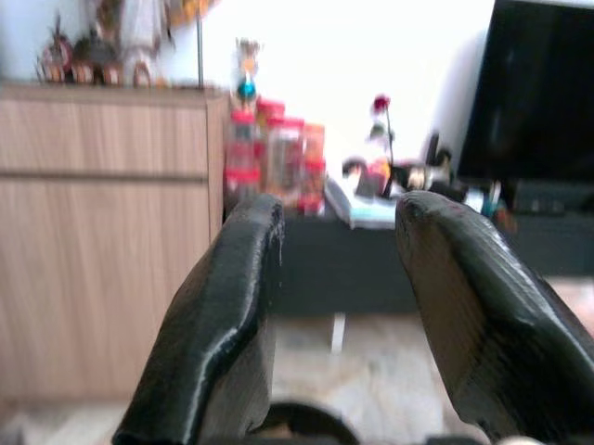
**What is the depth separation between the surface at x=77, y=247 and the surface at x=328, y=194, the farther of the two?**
0.390m

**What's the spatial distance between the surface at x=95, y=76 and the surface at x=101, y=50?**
0.074m

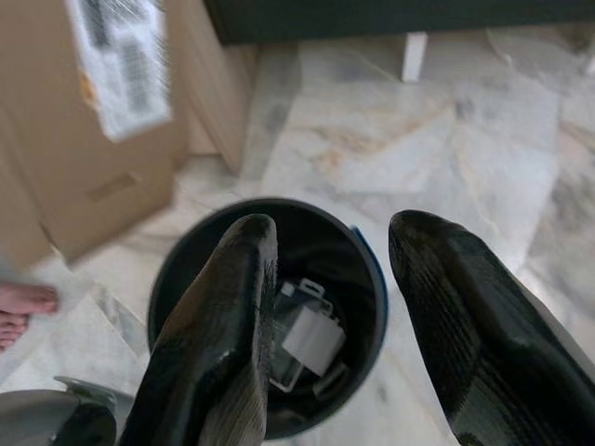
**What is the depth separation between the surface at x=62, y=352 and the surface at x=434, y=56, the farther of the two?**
0.166m

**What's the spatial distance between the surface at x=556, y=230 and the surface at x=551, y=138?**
0.219m

